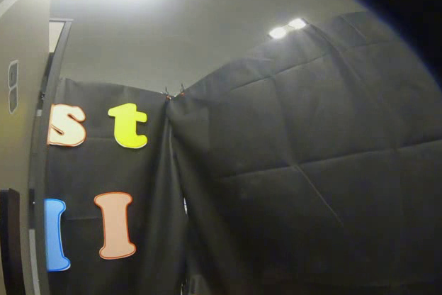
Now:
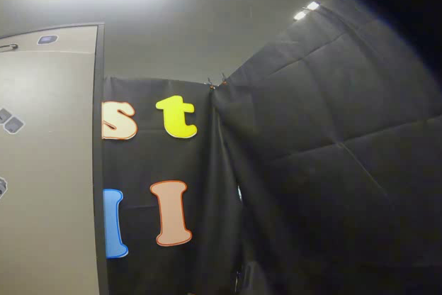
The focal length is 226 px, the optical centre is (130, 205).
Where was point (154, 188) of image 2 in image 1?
[98, 199]
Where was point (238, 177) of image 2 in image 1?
[185, 192]
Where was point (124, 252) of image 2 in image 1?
[66, 265]
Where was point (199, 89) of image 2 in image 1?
[154, 99]
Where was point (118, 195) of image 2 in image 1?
[61, 205]
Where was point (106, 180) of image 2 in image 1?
[49, 189]
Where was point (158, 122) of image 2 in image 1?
[108, 130]
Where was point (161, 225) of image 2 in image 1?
[104, 237]
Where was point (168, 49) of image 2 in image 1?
[130, 55]
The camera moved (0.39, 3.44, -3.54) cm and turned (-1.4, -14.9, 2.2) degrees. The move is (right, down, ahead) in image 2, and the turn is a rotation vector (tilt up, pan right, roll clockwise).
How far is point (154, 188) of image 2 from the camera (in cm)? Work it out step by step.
In image 1: (98, 199)
Lens distortion: small
With the camera's turn undone = (98, 199) rotated by (1.4, 14.9, -2.2) degrees = (157, 194)
Disparity in y = 194 - 188 = 6 px, too small to triangulate
Estimated depth ≈ 101.4 cm
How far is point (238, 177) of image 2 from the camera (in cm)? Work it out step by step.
In image 1: (185, 192)
Lens distortion: too large to triangulate
Estimated depth ≈ 96.9 cm
